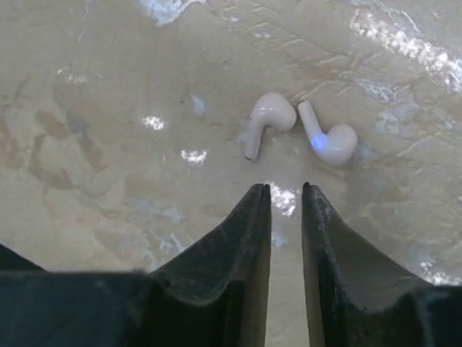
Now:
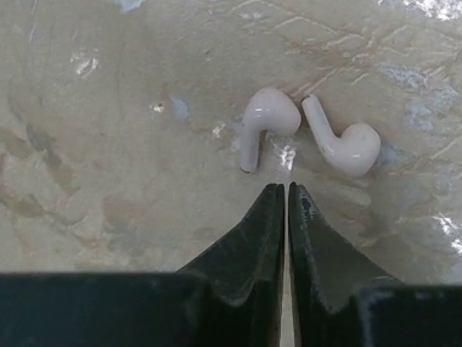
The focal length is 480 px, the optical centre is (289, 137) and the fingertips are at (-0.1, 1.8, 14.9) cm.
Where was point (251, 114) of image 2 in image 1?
[256, 111]
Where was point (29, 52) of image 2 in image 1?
[76, 52]
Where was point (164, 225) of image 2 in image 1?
[176, 201]
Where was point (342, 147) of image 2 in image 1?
[327, 143]
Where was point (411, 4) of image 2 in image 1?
[387, 35]
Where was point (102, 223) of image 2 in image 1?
[123, 197]
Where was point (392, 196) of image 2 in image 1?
[364, 185]
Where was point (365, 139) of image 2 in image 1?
[345, 137]
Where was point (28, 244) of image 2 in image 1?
[55, 213]
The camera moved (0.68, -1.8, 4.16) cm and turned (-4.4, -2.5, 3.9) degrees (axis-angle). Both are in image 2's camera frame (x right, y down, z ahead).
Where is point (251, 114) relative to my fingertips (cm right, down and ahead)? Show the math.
Same point in image 1: (256, 111)
Lens distortion: small
With the camera's turn undone = (256, 111) rotated by (4.4, 2.5, -3.9) degrees = (274, 76)
Parallax in y = 76 - 114 = -38 px
Pixels from centre = 76 - 137 = -61 px
Depth = (focal length * move down - pixels from centre * move ahead) / parallax = (480 * (-1.8) - (-61) * 4.16) / (-38) = (-864 - (-253.76)) / (-38) = -610.24 / (-38) = 16.1 cm
Right of the camera = (x - centre x) * depth / focal length = (251 - 289) * 16.1 / 480 = -1.3 cm
Down from the camera = (y - centre y) * depth / focal length = (114 - 137) * 16.1 / 480 = -0.8 cm
Offset = (right, down, depth) - fingertips = (-1.3, -0.8, 16.1) - (-0.1, 1.8, 14.9) = (-1.2, -2.6, 1.2) cm
Between the fingers? no
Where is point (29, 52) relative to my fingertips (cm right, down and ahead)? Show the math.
Same point in image 1: (76, 52)
Lens distortion: small
With the camera's turn undone = (76, 52) rotated by (4.4, 2.5, -3.9) degrees = (91, 29)
Parallax in x = 91 - 29 = 62 px
Pixels from centre = 91 - 289 = -198 px
Depth = (focal length * move right - pixels from centre * move ahead) / parallax = (480 * 0.68 - (-198) * 4.16) / 62 = (326.4 - (-823.68)) / 62 = 1150.08 / 62 = 18.5 cm
Right of the camera = (x - centre x) * depth / focal length = (29 - 289) * 18.5 / 480 = -10.0 cm
Down from the camera = (y - centre y) * depth / focal length = (52 - 137) * 18.5 / 480 = -3.3 cm
Offset = (right, down, depth) - fingertips = (-10.0, -3.3, 18.5) - (-0.1, 1.8, 14.9) = (-9.9, -5.1, 3.6) cm
Between the fingers? no
